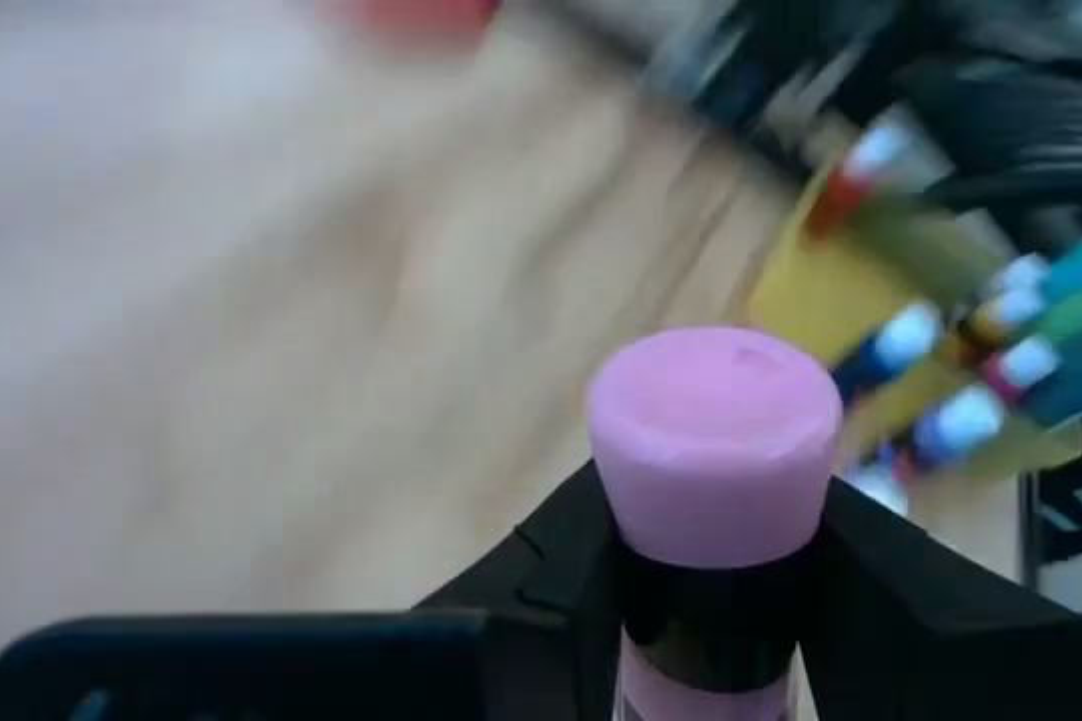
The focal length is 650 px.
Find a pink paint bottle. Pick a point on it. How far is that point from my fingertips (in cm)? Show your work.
Where the fingertips would meet: at (701, 480), depth ≈ 11.0 cm
Pink paint bottle: at (712, 403), depth ≈ 7.3 cm
Forward = object depth - fingertip depth = 7.3 - 11.0 = -3.7 cm
Right of the fingertips ≈ -0.2 cm
Down from the fingertips ≈ -1.5 cm
Distance = √(forward² + right² + down²) = √((-3.7)² + (-0.2)² + (-1.5)²) = 4.0 cm
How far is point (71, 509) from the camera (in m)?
0.234
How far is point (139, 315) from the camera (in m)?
0.282
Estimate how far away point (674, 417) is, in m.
0.071
